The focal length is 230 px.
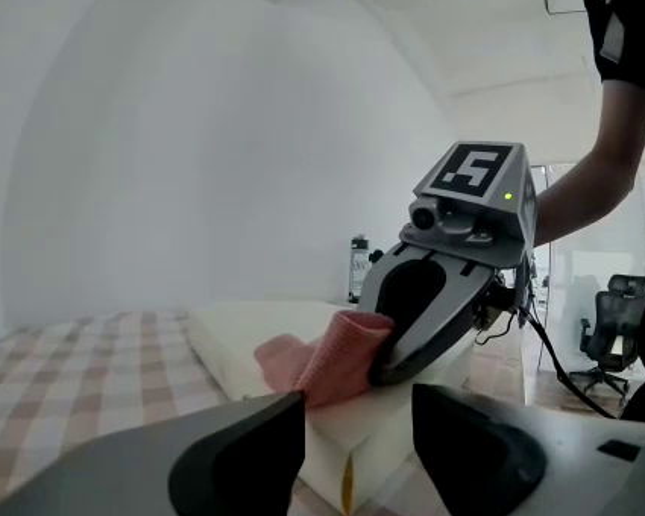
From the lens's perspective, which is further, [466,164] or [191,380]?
[191,380]

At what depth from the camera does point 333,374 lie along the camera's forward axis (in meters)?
0.104

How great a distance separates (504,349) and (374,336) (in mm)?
390

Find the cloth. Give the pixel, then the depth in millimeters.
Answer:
(324, 354), 103 millimeters

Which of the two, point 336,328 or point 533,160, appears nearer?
point 336,328

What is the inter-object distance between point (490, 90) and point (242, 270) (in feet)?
11.895

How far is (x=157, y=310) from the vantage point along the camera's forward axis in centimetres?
47.9

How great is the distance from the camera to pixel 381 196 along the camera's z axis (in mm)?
1081

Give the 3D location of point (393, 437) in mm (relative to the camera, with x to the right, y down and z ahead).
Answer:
(38, 106, 107)

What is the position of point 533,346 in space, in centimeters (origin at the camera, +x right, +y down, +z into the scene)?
(249.6, 105.5, 191.8)

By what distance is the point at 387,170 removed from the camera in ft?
3.668

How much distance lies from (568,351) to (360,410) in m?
3.240

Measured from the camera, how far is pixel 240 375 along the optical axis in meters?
0.173

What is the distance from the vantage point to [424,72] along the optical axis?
1.950 metres

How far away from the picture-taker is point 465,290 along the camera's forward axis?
4.91 inches

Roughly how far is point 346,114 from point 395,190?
18.44 inches

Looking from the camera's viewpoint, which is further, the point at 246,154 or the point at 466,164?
the point at 246,154

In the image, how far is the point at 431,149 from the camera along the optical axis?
5.098 feet
